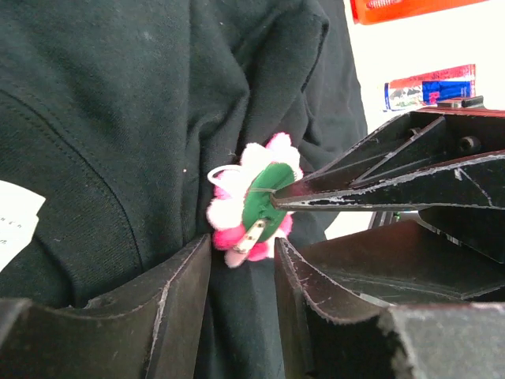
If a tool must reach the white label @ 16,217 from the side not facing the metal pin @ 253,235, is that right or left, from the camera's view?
left
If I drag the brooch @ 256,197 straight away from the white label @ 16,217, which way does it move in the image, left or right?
right
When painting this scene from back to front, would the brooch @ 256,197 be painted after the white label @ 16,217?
no
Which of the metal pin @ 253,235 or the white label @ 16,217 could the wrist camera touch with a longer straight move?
the metal pin
